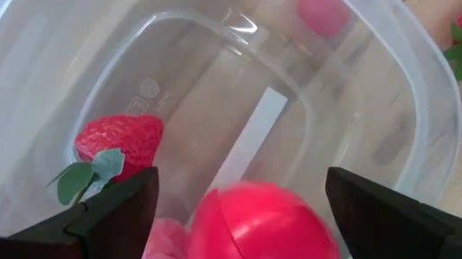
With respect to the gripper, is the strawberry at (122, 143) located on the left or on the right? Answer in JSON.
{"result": "left"}

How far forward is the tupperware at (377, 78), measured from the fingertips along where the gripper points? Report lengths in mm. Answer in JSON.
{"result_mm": 56}

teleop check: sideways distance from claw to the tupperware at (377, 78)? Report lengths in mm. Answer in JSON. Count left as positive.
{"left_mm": -73}

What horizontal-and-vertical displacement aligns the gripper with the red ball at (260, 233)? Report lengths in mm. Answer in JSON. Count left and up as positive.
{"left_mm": -2, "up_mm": -6}

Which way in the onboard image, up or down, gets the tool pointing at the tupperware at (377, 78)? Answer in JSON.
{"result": "up"}

